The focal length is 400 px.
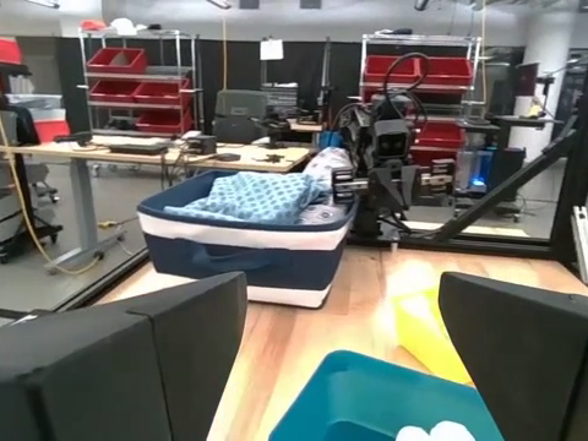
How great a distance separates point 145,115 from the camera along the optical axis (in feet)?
14.695

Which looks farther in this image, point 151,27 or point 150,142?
point 151,27

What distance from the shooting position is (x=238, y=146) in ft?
8.060

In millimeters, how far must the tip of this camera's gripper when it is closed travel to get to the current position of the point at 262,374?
336

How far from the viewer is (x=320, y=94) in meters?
4.245

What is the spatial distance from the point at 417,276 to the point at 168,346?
0.618m

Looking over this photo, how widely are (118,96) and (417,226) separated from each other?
4405 millimetres

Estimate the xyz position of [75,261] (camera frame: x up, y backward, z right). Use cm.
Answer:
(-25.9, -252.8, -136.7)

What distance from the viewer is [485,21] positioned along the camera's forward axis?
154.70 inches

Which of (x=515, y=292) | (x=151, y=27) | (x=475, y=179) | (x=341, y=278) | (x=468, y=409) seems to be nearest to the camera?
(x=515, y=292)

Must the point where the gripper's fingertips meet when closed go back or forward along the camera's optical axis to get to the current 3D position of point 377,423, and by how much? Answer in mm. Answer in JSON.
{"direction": "forward", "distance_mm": 225}

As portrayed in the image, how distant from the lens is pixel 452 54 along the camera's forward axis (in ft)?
12.650

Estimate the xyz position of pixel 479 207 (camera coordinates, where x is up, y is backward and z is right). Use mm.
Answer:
(23, -710, 340)

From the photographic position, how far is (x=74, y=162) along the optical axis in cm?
249.3

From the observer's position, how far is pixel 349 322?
504mm

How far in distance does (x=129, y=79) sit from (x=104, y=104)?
1.302 ft

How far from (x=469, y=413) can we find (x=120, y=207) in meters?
3.543

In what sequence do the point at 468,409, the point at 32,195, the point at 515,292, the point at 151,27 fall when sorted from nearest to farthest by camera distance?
the point at 515,292 → the point at 468,409 → the point at 32,195 → the point at 151,27

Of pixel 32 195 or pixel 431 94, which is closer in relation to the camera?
pixel 32 195

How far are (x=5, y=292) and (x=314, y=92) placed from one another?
128.15 inches

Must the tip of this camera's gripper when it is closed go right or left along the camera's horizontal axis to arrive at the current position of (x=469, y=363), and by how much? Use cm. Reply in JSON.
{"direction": "right", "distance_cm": 2.4}

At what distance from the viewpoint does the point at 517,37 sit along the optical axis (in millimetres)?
3907

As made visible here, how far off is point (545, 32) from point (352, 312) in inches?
180.91

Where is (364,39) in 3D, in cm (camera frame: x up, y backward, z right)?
(181.1, -395.3, 71.0)

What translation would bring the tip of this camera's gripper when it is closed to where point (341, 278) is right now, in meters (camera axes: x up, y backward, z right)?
(-0.072, -0.516, 0.060)

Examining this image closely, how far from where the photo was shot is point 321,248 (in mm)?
479

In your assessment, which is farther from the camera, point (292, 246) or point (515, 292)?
point (292, 246)
